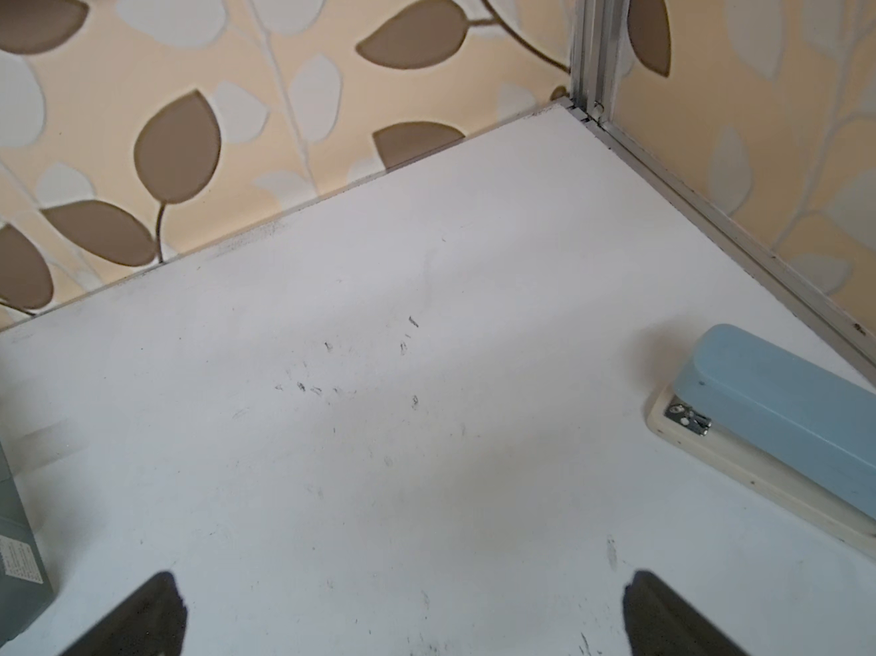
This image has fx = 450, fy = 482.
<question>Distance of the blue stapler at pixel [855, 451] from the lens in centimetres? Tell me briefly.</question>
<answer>It's about 18.5 centimeters away.</answer>
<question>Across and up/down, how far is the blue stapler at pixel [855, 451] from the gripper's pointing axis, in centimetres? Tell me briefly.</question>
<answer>Go 18.8 centimeters right and 3.2 centimeters down.</answer>
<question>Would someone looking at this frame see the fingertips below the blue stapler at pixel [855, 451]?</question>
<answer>Yes.</answer>
